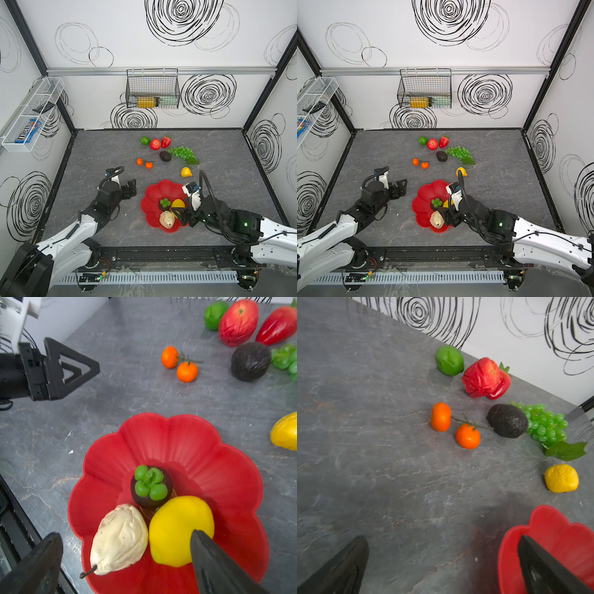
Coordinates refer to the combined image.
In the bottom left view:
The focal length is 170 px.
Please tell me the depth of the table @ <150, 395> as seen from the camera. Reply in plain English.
The camera is separated from the table @ <150, 395> by 37.5 cm.
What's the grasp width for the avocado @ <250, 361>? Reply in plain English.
To fit around the avocado @ <250, 361>, the fingers should spread 6.4 cm.
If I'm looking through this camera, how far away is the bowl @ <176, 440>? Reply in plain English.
The depth at the bowl @ <176, 440> is 28.2 cm.
